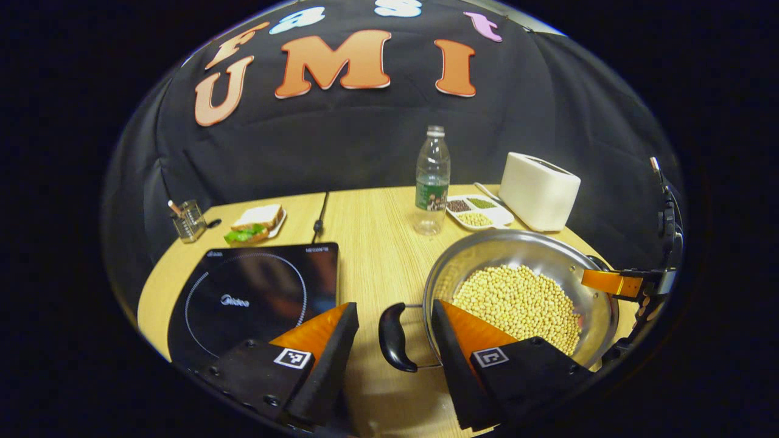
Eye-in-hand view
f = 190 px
[INFO] more distant of the plastic bottle / the plate: plate
[INFO] the induction cooktop depth (from camera) (centimetres): 19
[INFO] distance from camera to the wooden table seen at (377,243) (centimetres): 37
[INFO] width of the plastic bottle (centimetres): 6
